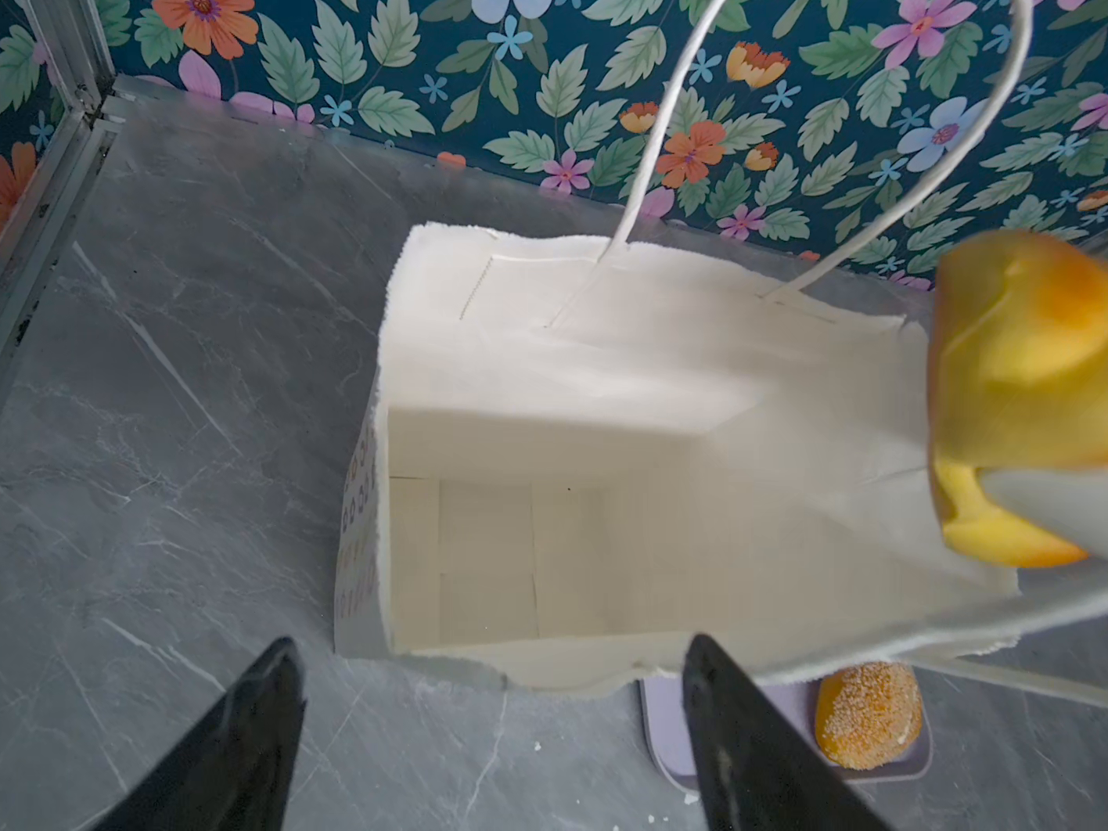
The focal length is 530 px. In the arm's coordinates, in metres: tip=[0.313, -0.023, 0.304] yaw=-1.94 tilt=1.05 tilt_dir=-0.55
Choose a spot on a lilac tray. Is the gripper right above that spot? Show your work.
Lilac tray: at (666, 728)
Spot straight below the gripper: (350, 706)
Gap right in the image ≈ 0.225 m
Gap up in the image ≈ -0.015 m
Image right, in the arm's axes = (cos(yaw), sin(yaw)) = (cos(-1.94), sin(-1.94)) = (-0.361, -0.933)
Image up, in the arm's axes = (-sin(yaw), cos(yaw)) = (0.933, -0.361)
Move = gap right · image right + gap up · image up = 0.225 · (-0.361, -0.933) + (-0.015) · (0.933, -0.361) = (-0.095, -0.205) m
Goal = tip + move = (0.313, -0.023) + (-0.095, -0.205) = (0.218, -0.228) m
Distance to move = √((-0.095)² + (-0.205)²) = 0.226 m
Lined up (within 0.02 m)? 0.226 ≥ 0.02, so no
